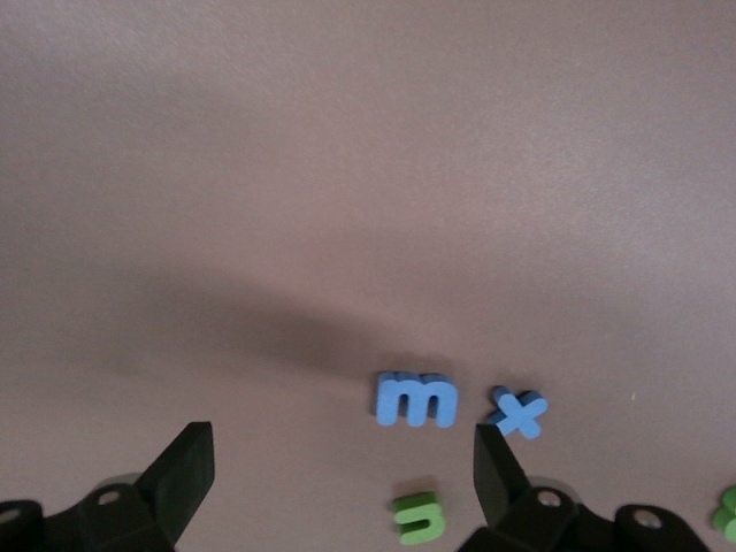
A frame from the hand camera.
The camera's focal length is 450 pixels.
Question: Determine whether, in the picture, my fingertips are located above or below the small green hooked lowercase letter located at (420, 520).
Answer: above

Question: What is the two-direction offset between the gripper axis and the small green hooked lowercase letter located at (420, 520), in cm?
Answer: 3.5cm to the right and 6.7cm down

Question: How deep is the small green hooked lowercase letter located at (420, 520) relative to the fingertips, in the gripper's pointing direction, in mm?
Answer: 59mm

